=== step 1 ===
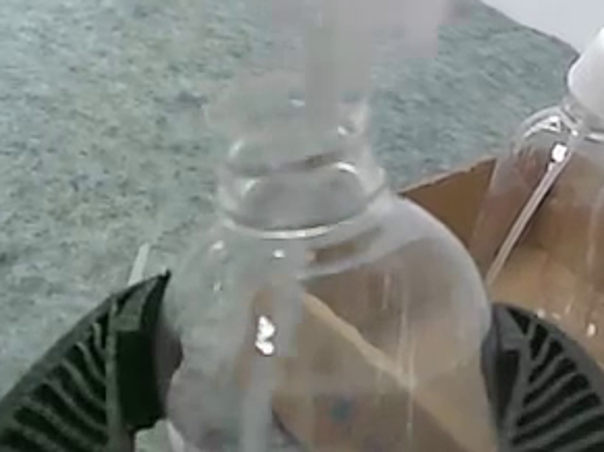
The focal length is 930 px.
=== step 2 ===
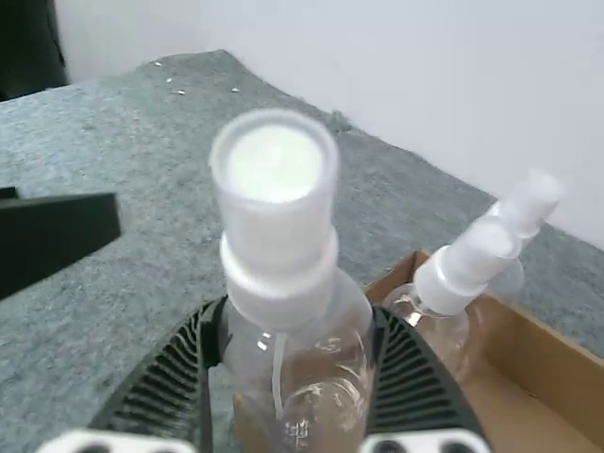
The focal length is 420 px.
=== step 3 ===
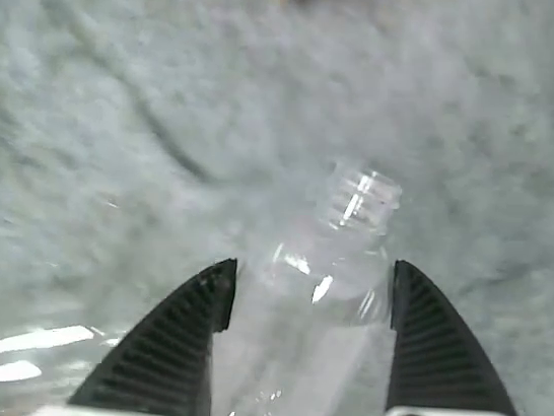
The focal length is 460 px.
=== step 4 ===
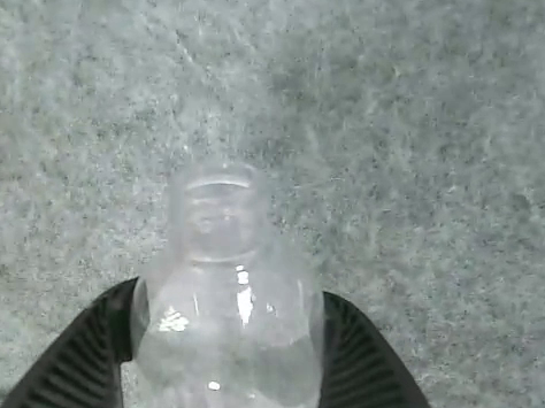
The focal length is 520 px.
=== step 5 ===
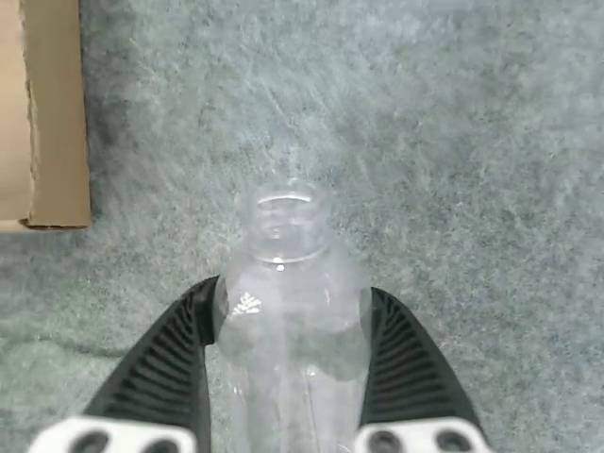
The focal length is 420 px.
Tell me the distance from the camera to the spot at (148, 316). 8.7 in
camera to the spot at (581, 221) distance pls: 8.7 in
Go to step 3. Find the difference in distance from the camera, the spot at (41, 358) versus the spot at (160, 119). 1.1 in
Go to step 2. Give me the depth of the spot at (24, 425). 9.1 in
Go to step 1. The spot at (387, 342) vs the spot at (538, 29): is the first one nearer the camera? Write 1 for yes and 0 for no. 1
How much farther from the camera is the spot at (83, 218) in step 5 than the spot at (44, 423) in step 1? 4.2 in
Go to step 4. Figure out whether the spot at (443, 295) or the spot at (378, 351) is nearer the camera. the spot at (378, 351)
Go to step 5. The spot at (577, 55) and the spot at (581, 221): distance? 3.4 in
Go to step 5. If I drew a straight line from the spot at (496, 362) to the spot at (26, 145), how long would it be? 10.6 in
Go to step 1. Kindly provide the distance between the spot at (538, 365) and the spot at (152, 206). 10.1 in
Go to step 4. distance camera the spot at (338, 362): 4.1 in
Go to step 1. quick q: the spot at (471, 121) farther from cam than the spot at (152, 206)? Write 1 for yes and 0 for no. 1
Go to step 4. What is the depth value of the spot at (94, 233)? 7.6 in
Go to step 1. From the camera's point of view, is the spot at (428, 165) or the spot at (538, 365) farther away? the spot at (428, 165)
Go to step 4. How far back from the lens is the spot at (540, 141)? 7.6 in
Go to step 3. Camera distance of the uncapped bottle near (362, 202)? 7.2 in
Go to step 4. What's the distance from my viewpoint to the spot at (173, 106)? 7.4 in
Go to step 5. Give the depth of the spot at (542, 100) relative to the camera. 8.8 in
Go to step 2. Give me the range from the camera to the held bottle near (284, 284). 3.3 in
